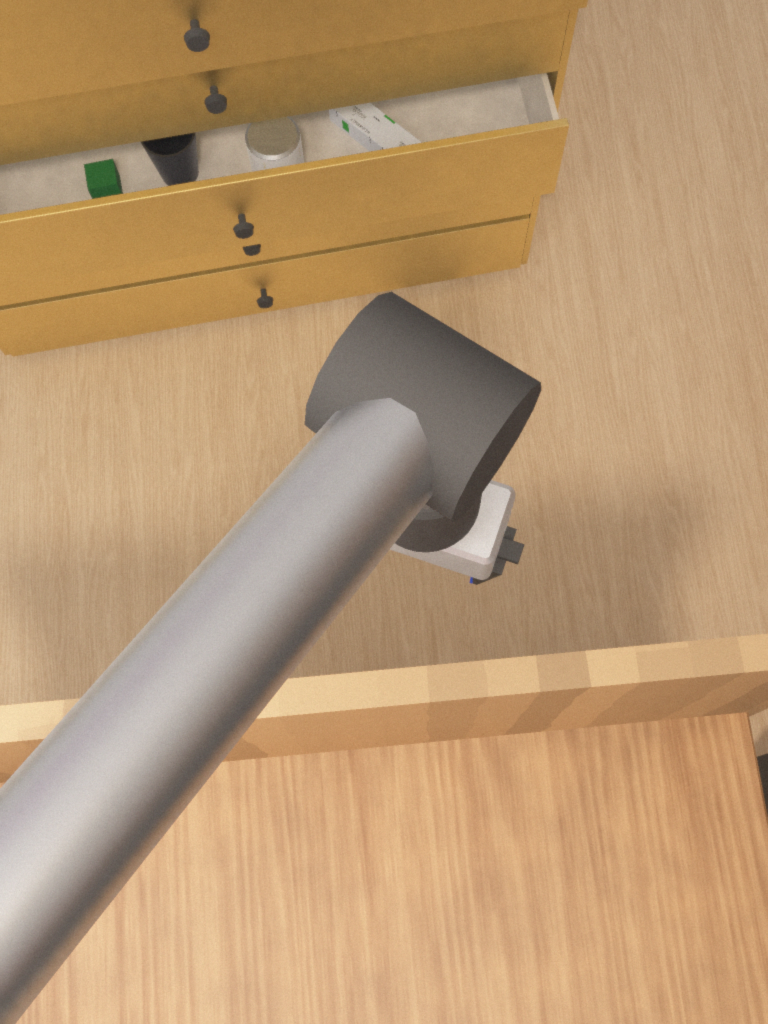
When the spot at pixel (326,432) and the spot at pixel (115,554) are compared by camera distance, the farther is the spot at pixel (115,554).
The spot at pixel (471,329) is at a depth of 1.94 m.
From where the picture was taken, the spot at pixel (65,807) is about 0.35 m away.
By my estimate, the spot at pixel (615,734) is 0.82 m from the camera.
The z-distance from the camera to the spot at pixel (683,371) is 1.91 m.
The distance from the camera to the spot at pixel (208,62) comes out to 1.27 m.
